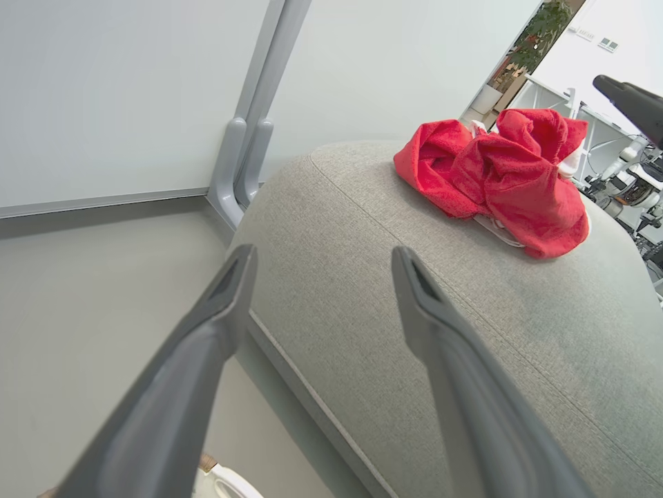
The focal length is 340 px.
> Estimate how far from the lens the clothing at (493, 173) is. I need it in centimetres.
The depth is 33.9 cm.
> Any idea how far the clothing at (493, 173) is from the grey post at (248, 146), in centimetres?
Approximately 49.0 cm.
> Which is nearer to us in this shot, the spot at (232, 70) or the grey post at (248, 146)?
The spot at (232, 70) is the nearer one.
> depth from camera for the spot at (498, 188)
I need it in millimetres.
The camera is 333 mm from the spot at (498, 188).
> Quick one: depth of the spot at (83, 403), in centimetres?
Estimated at 38.8 cm.
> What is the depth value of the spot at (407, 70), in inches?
Roughly 34.2 in from the viewpoint.
